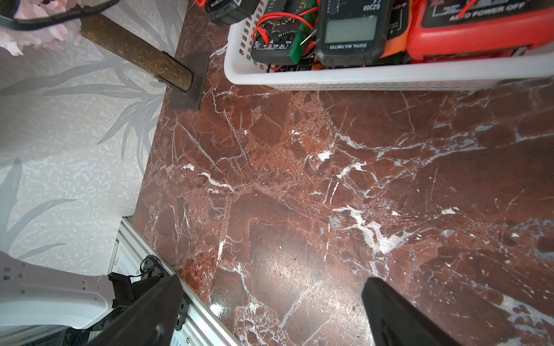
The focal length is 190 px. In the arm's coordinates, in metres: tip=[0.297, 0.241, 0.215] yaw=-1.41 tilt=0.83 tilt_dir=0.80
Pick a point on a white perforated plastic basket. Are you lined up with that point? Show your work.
White perforated plastic basket: at (470, 75)
Where the gripper would land, going straight down: (355, 237)
Gap right in the image ≈ 0.107 m
Gap up in the image ≈ 0.127 m
Image right, in the arm's axes = (cos(yaw), sin(yaw)) = (cos(-1.41), sin(-1.41)) = (0.160, -0.987)
Image up, in the arm's axes = (-sin(yaw), cos(yaw)) = (0.987, 0.160)
Move = gap right × image right + gap up × image up = 0.107 × (0.160, -0.987) + 0.127 × (0.987, 0.160) = (0.142, -0.085) m
Target = tip + move = (0.297, 0.241) + (0.142, -0.085) = (0.439, 0.156) m
Distance to move = √(0.142² + (-0.085)²) = 0.165 m
Lined up (within 0.02 m)? 0.165 ≥ 0.02, so no
